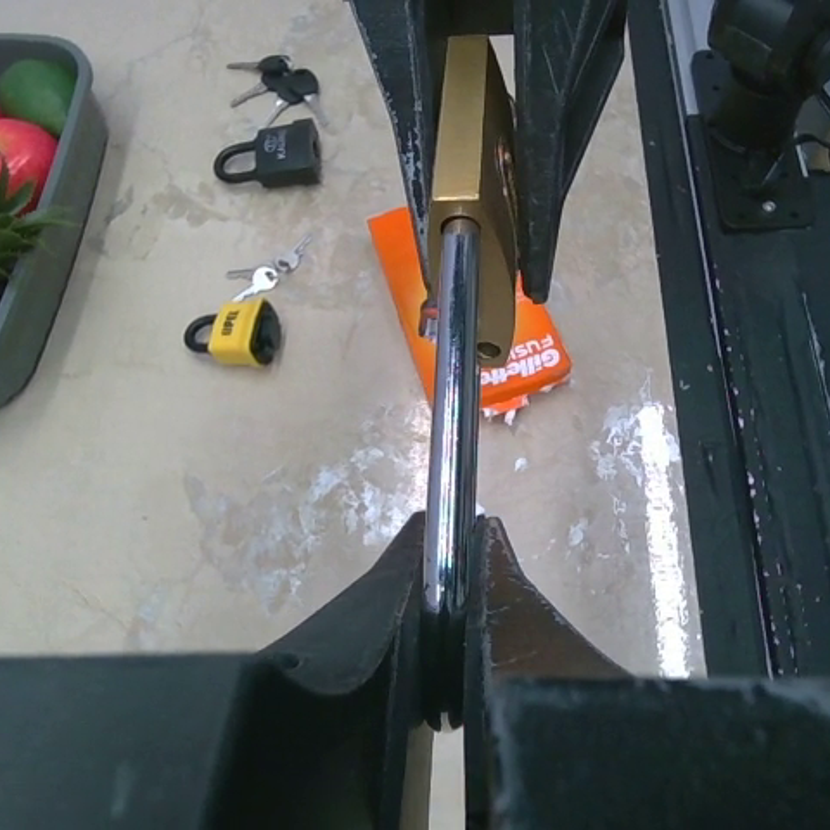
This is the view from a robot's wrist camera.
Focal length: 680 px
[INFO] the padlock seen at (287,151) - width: 5.1 centimetres.
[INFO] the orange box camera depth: 45.7 centimetres.
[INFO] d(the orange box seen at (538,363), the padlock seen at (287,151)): 28.2 centimetres.
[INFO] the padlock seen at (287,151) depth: 54.5 centimetres.
